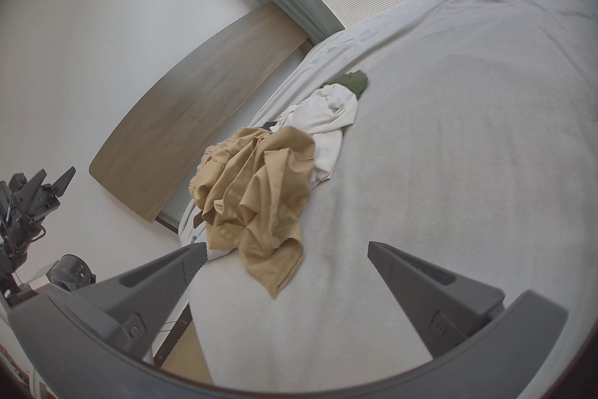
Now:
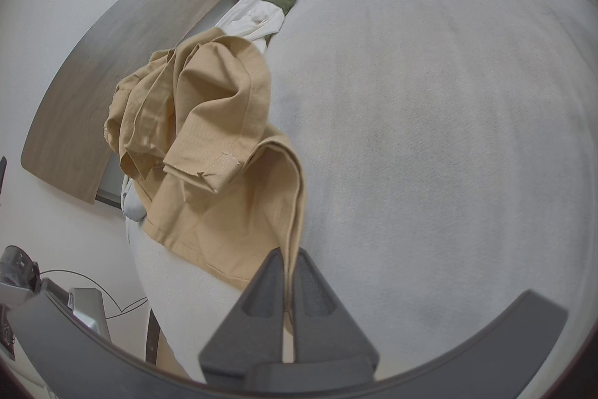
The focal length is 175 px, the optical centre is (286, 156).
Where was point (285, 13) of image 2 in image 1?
[358, 99]
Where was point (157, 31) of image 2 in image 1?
[232, 82]
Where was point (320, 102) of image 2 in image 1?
[392, 224]
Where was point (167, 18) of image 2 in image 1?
[241, 71]
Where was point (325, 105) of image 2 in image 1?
[396, 229]
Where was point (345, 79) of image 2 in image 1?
[415, 206]
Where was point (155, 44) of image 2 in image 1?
[230, 93]
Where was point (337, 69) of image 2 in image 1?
[409, 192]
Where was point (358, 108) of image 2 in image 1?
[422, 239]
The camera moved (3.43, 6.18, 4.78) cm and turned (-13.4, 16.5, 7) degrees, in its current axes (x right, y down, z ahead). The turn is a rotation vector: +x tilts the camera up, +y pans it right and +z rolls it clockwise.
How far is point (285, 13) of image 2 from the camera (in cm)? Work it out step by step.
In image 1: (358, 99)
Lens distortion: too large to triangulate
Depth by eye: about 27.8 cm
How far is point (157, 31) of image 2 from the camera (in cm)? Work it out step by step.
In image 1: (232, 82)
Lens distortion: too large to triangulate
Depth by eye: about 58.3 cm
